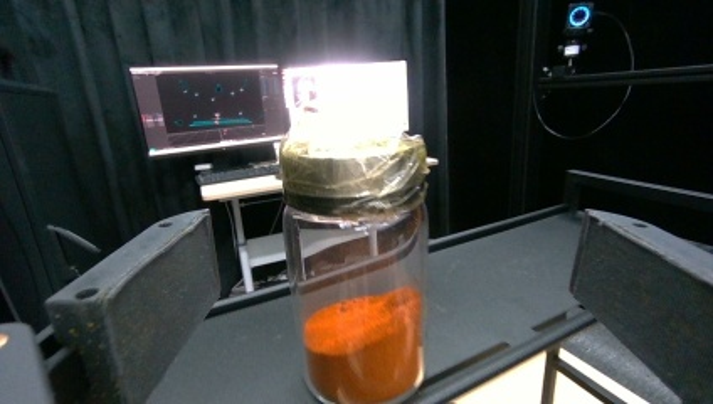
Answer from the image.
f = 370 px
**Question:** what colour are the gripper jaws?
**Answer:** The gripper jaws are dark grey.

**Question:** Range to the surface at x=63, y=154? No need to be exact.
**Answer:** About 56 inches.

**Question:** The jar at pixel x=359, y=278 is how far from the camera? No need to be exact.
**Answer:** Roughly 5 inches.

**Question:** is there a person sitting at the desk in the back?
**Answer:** no, nobody's there

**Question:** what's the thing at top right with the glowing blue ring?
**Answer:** a camera

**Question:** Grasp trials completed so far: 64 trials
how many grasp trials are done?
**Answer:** 64 trials

